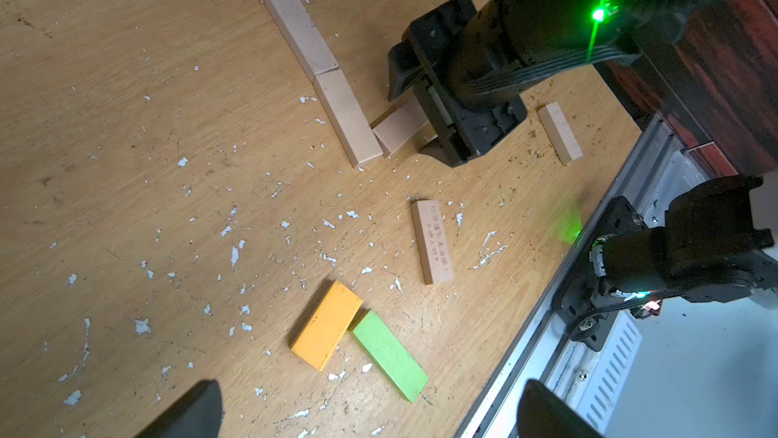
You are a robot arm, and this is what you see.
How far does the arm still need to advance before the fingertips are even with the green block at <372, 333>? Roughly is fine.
About 0.12 m.
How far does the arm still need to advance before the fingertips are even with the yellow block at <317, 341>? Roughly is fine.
About 0.11 m.
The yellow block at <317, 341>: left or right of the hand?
The answer is left.
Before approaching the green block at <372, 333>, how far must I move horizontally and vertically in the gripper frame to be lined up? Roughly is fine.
You'd move 0.01 m right and 0.10 m down.
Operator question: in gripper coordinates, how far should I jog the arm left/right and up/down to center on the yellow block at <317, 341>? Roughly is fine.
Shift 0.03 m left and 0.09 m down.
